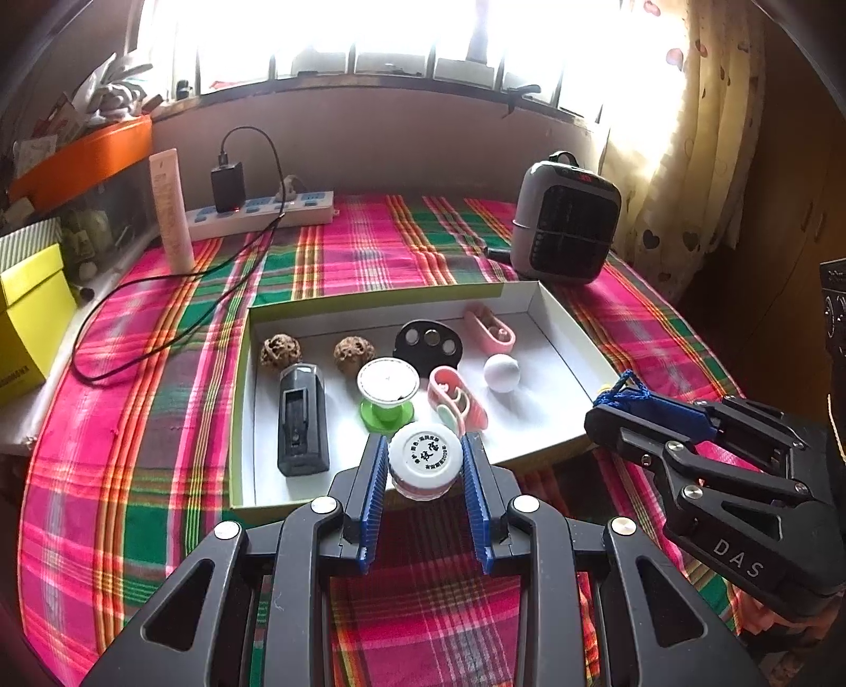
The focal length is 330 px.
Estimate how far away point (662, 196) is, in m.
0.541
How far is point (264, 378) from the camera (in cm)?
20.6
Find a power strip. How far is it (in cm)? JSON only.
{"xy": [264, 209], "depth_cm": 37.1}
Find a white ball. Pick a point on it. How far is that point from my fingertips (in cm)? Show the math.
Where the fingertips would meet: pixel (422, 443), depth ≈ 13.1 cm
White ball: pixel (502, 372), depth ≈ 21.0 cm
Forward = object depth − fingertip depth = 21.0 − 13.1 = 7.9 cm
Right of the fingertips ≈ 5.2 cm
Down from the fingertips ≈ -2.6 cm
Total distance = √(forward² + right² + down²) = √(7.9² + 5.2² + (-2.6)²) = 9.8 cm
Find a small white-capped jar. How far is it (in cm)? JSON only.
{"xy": [423, 459], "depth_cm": 10.9}
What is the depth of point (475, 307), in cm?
26.8
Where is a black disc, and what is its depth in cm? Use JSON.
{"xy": [428, 343], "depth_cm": 21.6}
